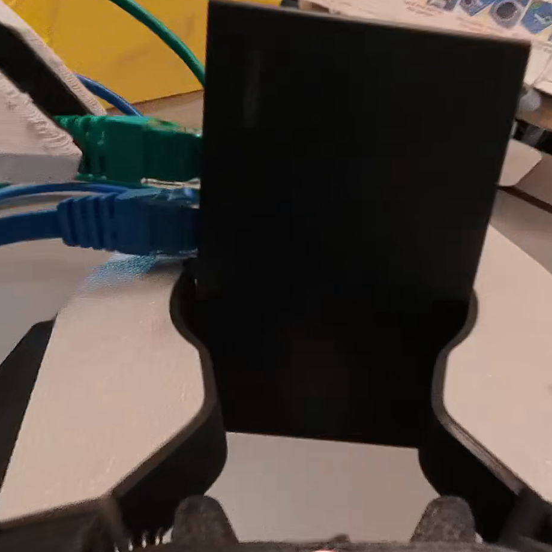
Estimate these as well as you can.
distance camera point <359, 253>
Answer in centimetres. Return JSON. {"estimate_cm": 8.9}
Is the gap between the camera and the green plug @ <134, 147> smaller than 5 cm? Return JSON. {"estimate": false}
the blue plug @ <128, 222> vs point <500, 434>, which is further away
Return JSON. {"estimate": "blue plug @ <128, 222>"}
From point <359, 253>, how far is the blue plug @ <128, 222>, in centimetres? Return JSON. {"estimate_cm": 4.7}
